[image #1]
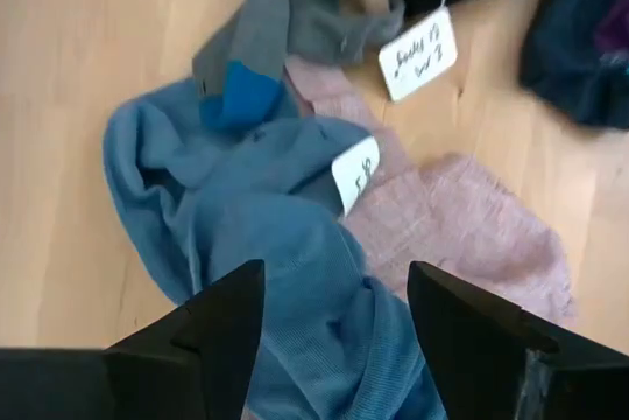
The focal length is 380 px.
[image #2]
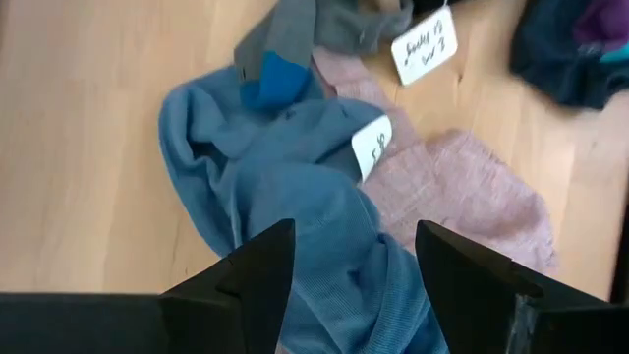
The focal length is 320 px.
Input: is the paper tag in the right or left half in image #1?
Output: right
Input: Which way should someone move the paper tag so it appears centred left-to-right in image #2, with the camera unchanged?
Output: left
